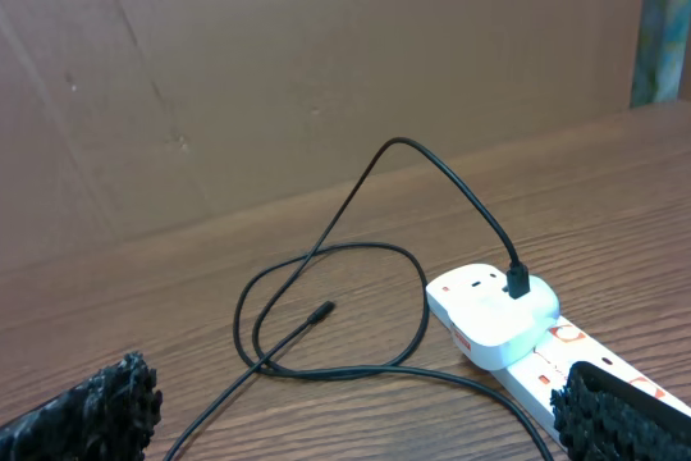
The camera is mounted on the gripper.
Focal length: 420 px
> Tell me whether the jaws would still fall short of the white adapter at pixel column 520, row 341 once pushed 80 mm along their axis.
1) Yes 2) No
1) Yes
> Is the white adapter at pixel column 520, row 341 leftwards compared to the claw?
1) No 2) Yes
1) No
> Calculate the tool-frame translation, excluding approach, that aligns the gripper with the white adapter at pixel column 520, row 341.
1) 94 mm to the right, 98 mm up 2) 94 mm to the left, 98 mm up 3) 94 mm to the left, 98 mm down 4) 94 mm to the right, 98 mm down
4) 94 mm to the right, 98 mm down
